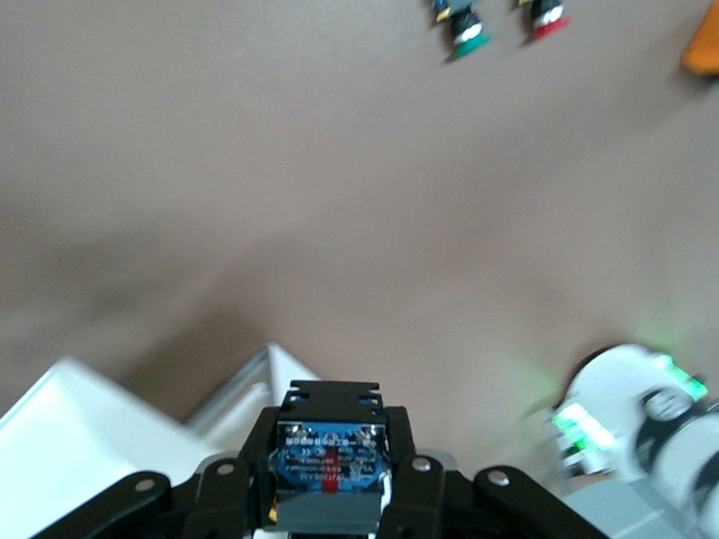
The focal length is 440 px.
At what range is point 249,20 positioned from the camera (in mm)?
397

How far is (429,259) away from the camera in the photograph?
52.4 cm

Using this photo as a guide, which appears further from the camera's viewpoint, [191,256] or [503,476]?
[191,256]

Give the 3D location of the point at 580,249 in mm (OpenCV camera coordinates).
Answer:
(288, -28, 571)

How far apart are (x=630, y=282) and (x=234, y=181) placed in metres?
0.549

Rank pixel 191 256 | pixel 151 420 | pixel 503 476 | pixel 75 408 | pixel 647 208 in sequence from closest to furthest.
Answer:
pixel 503 476, pixel 75 408, pixel 151 420, pixel 191 256, pixel 647 208

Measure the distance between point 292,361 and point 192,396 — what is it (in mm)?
126

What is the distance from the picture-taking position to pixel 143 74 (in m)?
0.392

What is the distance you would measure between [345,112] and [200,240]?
20.0 centimetres

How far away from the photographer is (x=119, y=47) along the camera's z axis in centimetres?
38.1

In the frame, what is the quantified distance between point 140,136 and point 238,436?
307 millimetres

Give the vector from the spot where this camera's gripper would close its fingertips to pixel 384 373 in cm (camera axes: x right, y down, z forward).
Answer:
(4.0, 7.3, 40.1)

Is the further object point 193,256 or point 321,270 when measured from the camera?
point 321,270

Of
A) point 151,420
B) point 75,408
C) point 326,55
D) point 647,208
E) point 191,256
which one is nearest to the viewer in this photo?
point 75,408

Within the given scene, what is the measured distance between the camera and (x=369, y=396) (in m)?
0.155

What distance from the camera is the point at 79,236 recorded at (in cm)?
42.5

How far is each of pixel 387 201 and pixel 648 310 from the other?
44.6 cm

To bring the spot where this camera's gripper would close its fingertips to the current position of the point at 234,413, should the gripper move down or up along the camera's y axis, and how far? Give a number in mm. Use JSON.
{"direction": "down", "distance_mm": 85}

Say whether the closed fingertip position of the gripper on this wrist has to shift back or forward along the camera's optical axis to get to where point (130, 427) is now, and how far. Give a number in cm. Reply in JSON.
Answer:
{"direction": "forward", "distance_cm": 9.7}

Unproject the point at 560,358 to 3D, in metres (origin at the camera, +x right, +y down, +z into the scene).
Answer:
(0.288, 0.128, 0.630)

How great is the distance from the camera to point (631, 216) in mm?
572

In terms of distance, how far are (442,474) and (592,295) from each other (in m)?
0.576

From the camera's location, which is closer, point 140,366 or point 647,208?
point 140,366

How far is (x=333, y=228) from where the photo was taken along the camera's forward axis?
0.483 meters

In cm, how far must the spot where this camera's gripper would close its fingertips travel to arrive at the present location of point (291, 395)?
2.4

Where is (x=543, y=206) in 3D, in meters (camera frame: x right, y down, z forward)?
(0.224, -0.081, 0.535)

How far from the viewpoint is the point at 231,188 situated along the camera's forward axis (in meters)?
0.444
